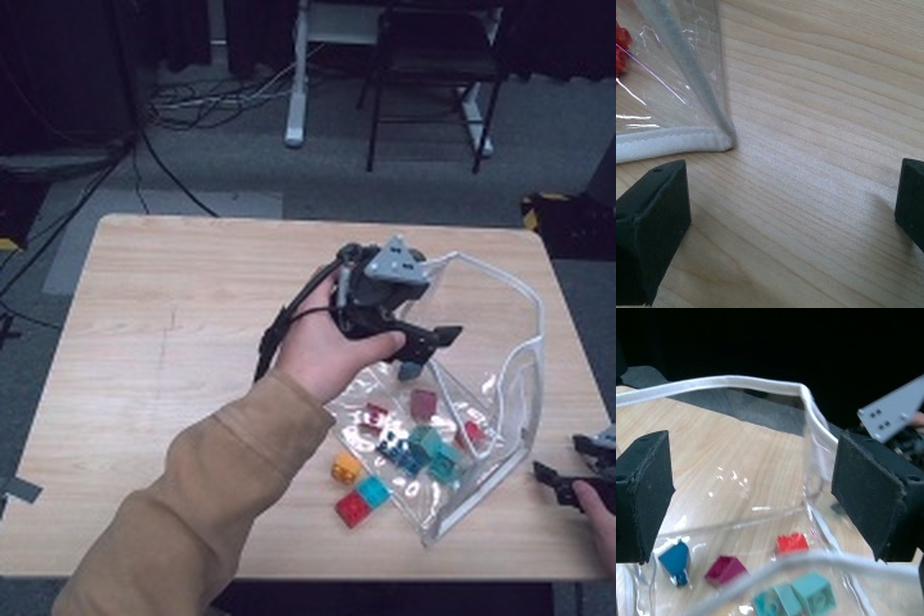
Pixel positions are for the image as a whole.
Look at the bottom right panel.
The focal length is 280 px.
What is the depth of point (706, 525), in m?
0.359
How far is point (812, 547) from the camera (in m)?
0.341
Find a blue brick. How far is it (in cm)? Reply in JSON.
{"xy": [675, 557], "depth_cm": 29.4}
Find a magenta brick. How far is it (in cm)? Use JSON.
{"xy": [725, 570], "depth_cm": 28.8}
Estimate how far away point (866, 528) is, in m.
0.090
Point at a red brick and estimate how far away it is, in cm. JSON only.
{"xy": [792, 543], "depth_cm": 30.9}
